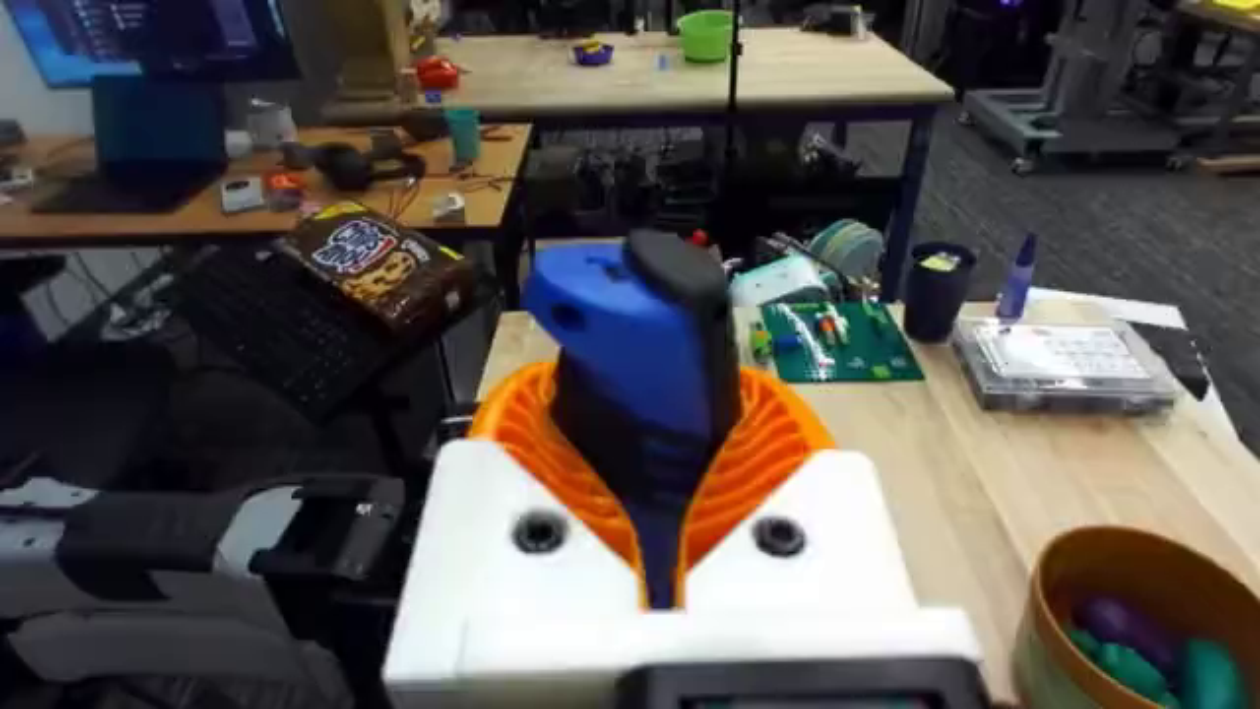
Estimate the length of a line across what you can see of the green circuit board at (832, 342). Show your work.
Real span: about 16.4 cm
Opposite edges: (772, 342), (906, 342)
Apparent span = 906 - 772 = 134 px
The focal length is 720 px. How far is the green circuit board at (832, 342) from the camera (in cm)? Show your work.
Depth = focal length * real span / apparent span = 720 * 16.4 / 134 = 88.1 cm
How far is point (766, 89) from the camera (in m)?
2.118
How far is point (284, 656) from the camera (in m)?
0.417
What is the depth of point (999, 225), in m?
3.109
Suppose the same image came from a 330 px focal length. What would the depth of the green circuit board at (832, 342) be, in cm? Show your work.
Depth = focal length * real span / apparent span = 330 * 16.4 / 134 = 40.4 cm
